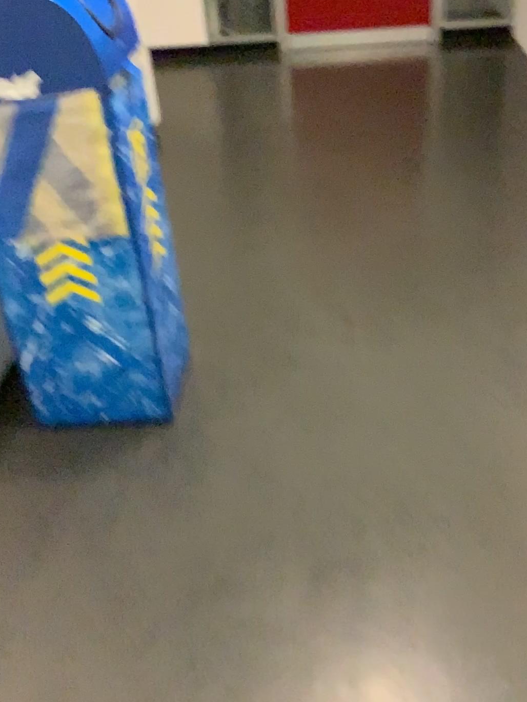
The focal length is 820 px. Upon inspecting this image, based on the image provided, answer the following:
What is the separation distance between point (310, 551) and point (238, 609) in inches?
8.2

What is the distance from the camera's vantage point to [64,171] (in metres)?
1.82

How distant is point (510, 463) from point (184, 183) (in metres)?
2.18

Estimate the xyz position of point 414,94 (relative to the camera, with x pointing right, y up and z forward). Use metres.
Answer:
(0.85, 1.44, 4.54)

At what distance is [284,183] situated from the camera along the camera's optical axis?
11.6 feet

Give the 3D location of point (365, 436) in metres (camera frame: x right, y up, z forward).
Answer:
(0.26, -0.22, 2.08)

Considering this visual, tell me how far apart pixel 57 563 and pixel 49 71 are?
3.43 feet

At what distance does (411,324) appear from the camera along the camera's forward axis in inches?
98.8

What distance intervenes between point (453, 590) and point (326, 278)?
1371 mm

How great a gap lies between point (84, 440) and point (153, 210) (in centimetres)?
65

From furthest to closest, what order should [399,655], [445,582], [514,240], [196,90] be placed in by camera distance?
[196,90], [514,240], [445,582], [399,655]

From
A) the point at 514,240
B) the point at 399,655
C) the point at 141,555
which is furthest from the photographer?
the point at 514,240

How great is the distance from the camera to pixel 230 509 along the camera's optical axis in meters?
1.91

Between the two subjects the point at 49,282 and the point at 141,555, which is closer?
the point at 141,555

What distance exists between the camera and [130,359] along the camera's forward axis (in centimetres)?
208

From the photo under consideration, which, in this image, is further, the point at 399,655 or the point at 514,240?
the point at 514,240

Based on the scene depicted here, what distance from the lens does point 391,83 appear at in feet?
15.7

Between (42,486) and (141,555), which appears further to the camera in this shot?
(42,486)

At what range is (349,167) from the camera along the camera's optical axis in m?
3.64

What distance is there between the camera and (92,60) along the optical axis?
1711 mm

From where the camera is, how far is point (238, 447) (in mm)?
2088

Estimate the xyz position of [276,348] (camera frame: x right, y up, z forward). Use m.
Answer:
(0.04, 0.01, 2.47)

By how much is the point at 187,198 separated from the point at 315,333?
1.22 meters
